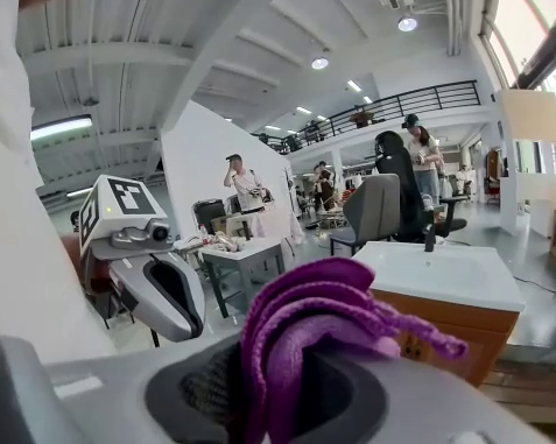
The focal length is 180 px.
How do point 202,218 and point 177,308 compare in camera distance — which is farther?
point 202,218

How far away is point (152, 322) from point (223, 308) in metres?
1.80

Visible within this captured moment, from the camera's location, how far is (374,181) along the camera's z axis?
1008 mm

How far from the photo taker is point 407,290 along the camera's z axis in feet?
1.55

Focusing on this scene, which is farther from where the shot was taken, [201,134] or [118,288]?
[201,134]

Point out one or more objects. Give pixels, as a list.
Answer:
- brown wooden sink cabinet [458,321]
- folded purple fabric cloth [316,321]

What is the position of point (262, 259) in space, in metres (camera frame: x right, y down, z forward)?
(-0.111, 0.273, 1.262)

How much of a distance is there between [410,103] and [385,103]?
94.6cm

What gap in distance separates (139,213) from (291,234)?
2257 mm

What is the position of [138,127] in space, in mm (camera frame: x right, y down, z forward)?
(-2527, -1811, 2544)

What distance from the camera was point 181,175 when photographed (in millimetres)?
2906

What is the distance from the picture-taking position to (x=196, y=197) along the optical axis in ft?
10.44

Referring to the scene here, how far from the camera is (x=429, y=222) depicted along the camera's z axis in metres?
0.65

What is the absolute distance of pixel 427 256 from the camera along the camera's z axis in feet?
2.08

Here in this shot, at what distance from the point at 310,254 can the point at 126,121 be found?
375.0cm

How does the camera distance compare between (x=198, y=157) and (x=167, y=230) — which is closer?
(x=167, y=230)

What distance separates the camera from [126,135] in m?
2.46

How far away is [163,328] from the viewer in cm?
11.4
